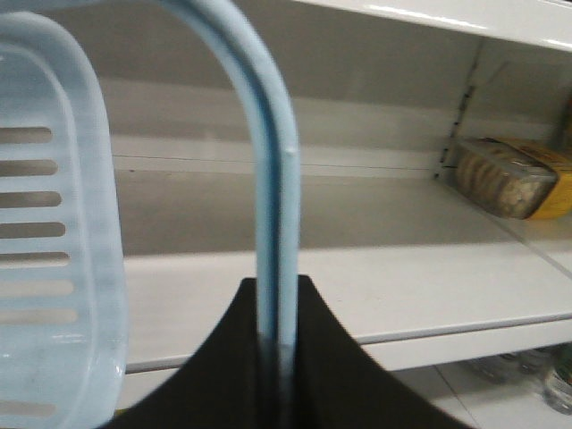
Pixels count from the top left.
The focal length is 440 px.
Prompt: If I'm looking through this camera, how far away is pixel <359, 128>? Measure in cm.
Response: About 69.7 cm

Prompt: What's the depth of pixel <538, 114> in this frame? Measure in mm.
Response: About 782 mm

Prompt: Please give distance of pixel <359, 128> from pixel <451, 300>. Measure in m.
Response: About 0.326 m

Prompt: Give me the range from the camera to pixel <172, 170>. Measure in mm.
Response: About 595 mm

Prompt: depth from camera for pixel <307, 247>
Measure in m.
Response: About 0.494 m

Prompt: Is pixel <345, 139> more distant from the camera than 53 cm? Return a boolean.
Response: True

